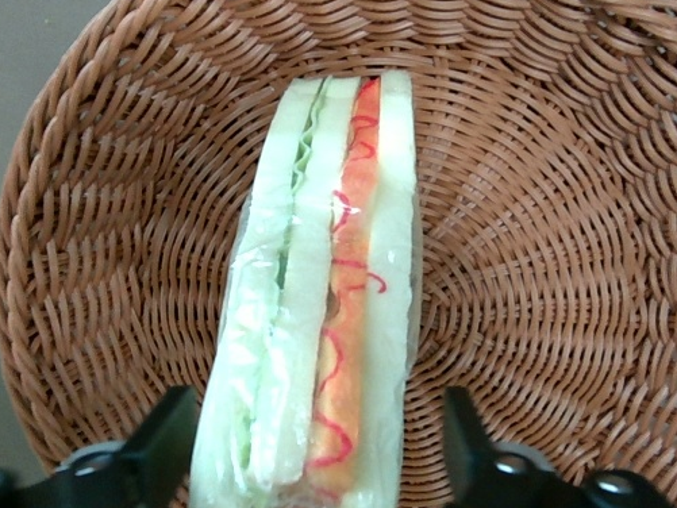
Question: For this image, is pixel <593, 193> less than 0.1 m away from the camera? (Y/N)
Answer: N

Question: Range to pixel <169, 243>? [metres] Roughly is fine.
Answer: about 0.23 m

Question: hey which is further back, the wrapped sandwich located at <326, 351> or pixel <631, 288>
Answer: pixel <631, 288>

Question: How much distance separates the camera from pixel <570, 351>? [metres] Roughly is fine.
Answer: about 0.23 m

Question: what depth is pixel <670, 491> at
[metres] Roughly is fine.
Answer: about 0.20 m

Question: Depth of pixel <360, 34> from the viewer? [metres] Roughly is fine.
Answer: about 0.20 m

